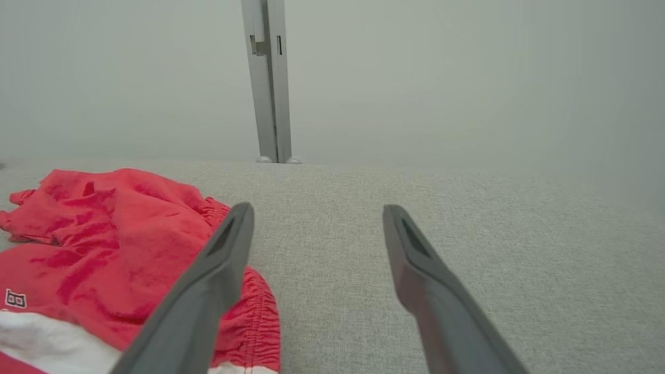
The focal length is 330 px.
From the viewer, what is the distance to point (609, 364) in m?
0.208

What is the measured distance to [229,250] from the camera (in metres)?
0.082

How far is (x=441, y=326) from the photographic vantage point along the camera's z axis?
69mm

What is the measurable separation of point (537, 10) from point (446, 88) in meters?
0.194

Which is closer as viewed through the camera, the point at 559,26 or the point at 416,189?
the point at 416,189

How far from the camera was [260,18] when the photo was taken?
61.8cm

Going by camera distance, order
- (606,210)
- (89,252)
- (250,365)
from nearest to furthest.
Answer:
(250,365)
(89,252)
(606,210)

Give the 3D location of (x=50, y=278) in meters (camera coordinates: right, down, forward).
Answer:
(-0.208, 0.068, 0.222)

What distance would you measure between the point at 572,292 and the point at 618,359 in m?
0.055

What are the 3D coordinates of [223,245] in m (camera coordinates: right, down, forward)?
(-0.029, 0.016, 0.085)

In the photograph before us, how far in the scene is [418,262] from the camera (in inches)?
3.28

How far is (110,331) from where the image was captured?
0.179 metres

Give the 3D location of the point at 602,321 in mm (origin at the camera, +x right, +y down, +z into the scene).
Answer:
(188, 94, 236)

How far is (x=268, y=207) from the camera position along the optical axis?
340 millimetres

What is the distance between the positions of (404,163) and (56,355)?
0.679 meters

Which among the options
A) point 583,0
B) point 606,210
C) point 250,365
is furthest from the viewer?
point 583,0

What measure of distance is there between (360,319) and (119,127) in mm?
766

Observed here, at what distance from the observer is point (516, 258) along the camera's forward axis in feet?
0.941

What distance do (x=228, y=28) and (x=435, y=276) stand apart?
0.677 m

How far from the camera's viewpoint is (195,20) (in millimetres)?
617

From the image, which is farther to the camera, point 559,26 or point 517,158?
point 517,158

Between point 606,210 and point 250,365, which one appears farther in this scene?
point 606,210

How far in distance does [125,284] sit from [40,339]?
0.185ft
